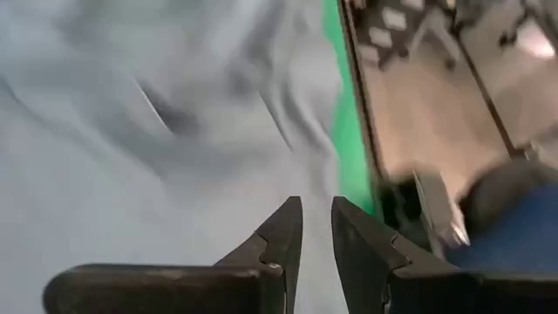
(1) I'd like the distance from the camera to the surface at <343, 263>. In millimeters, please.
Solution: 87 millimeters
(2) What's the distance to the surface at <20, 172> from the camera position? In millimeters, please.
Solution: 165 millimeters
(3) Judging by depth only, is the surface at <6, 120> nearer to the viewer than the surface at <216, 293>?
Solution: No
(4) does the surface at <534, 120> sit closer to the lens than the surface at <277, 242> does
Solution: No
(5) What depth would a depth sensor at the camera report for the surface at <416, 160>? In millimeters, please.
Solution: 1430 millimeters
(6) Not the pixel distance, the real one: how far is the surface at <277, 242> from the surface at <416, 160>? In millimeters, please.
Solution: 1526 millimeters
